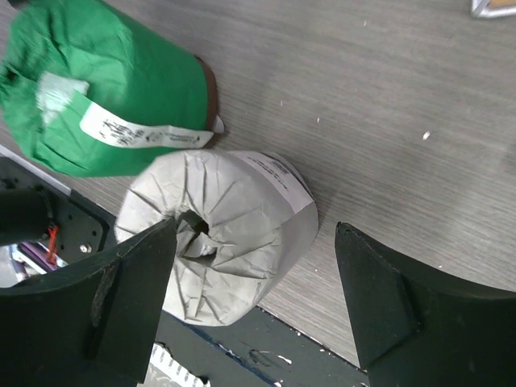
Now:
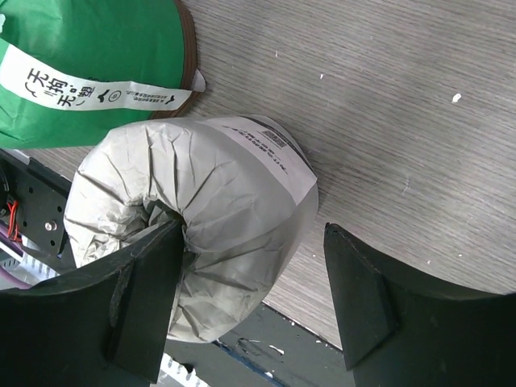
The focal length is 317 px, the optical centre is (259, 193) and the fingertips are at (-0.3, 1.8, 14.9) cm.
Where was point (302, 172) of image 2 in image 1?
[301, 193]
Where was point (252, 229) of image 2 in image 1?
[262, 227]
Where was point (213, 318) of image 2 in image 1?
[230, 304]
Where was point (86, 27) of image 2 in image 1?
[141, 88]
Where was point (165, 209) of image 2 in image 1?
[191, 220]
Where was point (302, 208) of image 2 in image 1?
[302, 219]
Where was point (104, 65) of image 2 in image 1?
[151, 114]
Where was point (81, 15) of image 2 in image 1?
[138, 80]
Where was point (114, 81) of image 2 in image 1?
[158, 126]
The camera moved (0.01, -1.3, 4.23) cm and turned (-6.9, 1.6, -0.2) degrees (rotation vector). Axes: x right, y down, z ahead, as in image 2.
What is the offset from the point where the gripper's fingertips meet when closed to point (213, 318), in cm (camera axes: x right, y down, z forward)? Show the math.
Same point in image 1: (230, 304)
Lens distortion: small
With the camera's turn undone = (230, 304) rotated by (6.9, -1.6, 0.2) degrees = (222, 263)
Shift in y = 263 − 318 = -55 px
Pixels from centre = 263 − 193 = 70 px
Depth = (focal length × move down − pixels from centre × move ahead) / shift = (317 × (-1.3) − 70 × 4.23) / (-55) = (-412.1 − 296.1) / (-55) = -708.2 / (-55) = 12.9 cm
Right of the camera = (x − centre x) × depth / focal length = (213 − 259) × 12.9 / 317 = -1.9 cm
Down from the camera = (y − centre y) × depth / focal length = (318 − 193) × 12.9 / 317 = 5.1 cm
From the fingertips = (right, down, depth) − fingertips = (-1.9, 5.1, 12.9) − (-0.3, 1.8, 14.9) = (-1.6, 3.3, -2.0) cm
Between the fingers? maybe
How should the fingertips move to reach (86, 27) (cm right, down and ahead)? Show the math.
Same point in image 1: (141, 88)
Lens distortion: small
With the camera's turn undone = (141, 88) rotated by (6.9, -1.6, 0.2) degrees = (125, 42)
Shift in x = 125 − 86 = 39 px
Pixels from centre = 125 − 259 = -134 px
Depth = (focal length × move right − pixels from centre × move ahead) / shift = (317 × 0.01 − (-134) × 4.23) / 39 = (3.17 − (-566.82)) / 39 = 569.99 / 39 = 14.6 cm
Right of the camera = (x − centre x) × depth / focal length = (86 − 259) × 14.6 / 317 = -8.0 cm
Down from the camera = (y − centre y) × depth / focal length = (27 − 193) × 14.6 / 317 = -7.6 cm
From the fingertips = (right, down, depth) − fingertips = (-8.0, -7.6, 14.6) − (-0.3, 1.8, 14.9) = (-7.7, -9.4, -0.3) cm
Between the fingers? no
